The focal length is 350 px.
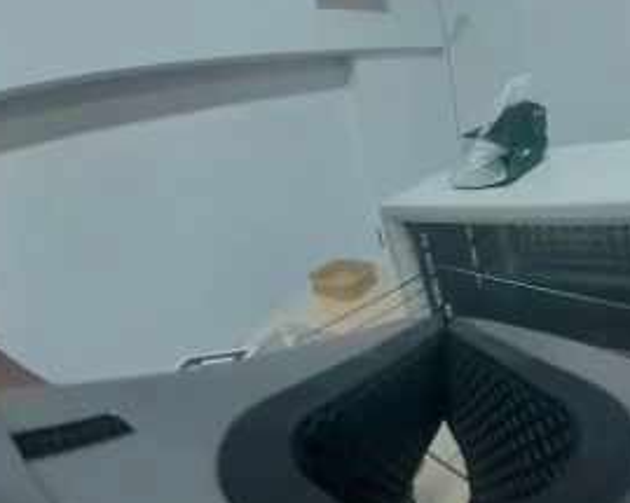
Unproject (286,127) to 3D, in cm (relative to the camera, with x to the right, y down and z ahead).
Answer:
(-14.2, -53.1, 154.4)

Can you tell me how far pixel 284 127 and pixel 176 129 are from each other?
44.8 cm

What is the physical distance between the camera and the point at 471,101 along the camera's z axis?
5.829ft

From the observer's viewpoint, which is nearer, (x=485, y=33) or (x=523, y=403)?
(x=523, y=403)

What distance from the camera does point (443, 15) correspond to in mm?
1680

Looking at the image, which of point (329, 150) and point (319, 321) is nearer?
point (319, 321)

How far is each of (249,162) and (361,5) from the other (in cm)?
92.5

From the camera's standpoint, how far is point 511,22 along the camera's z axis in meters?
1.369

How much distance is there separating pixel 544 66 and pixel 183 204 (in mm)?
1768

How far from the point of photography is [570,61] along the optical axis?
1209 millimetres

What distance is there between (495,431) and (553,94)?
1869 mm

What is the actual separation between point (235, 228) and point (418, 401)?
4.790ft

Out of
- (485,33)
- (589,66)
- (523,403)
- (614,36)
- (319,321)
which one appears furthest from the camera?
(485,33)

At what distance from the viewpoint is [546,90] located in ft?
4.501

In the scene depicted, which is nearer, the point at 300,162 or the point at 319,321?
the point at 319,321

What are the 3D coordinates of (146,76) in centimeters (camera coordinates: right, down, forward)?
(-66.8, -60.1, 125.9)

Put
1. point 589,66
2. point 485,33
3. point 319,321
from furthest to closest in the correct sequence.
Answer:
point 485,33 → point 589,66 → point 319,321

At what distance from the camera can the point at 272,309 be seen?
1.646m

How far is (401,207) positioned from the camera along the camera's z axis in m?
0.420

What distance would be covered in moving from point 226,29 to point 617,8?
1.694 metres

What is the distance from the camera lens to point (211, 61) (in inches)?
49.06

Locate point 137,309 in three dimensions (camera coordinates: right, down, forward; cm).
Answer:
(-65.5, 22.9, 138.2)

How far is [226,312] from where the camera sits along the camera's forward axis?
1.549 meters
